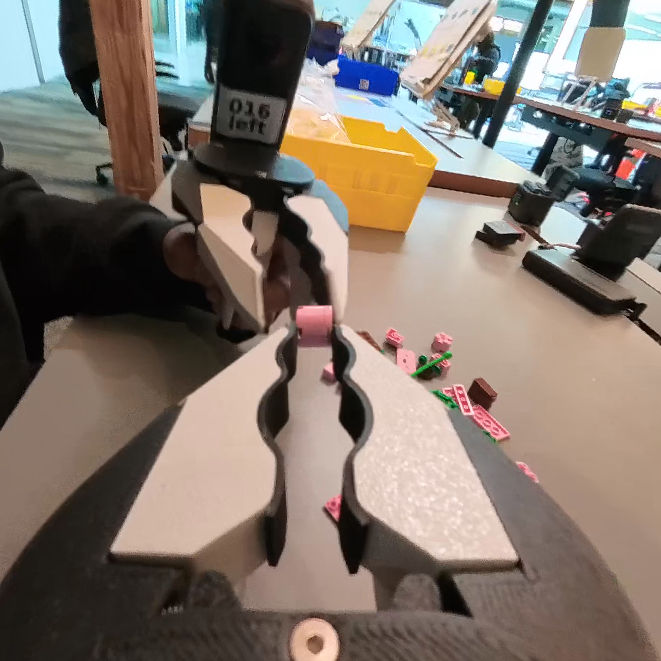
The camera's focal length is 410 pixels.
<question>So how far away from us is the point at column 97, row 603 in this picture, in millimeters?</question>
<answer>53 millimeters, roughly.</answer>
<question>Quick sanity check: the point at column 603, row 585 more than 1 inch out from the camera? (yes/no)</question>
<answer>Yes</answer>
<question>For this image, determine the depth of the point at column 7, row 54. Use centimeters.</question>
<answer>Looks like 373.5 centimeters.</answer>
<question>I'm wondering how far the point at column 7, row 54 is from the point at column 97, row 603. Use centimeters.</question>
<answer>It comes to 525.7 centimeters.</answer>
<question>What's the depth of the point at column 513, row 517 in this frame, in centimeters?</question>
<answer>Depth: 6.8 centimeters.</answer>
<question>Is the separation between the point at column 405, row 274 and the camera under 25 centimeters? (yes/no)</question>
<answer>No</answer>
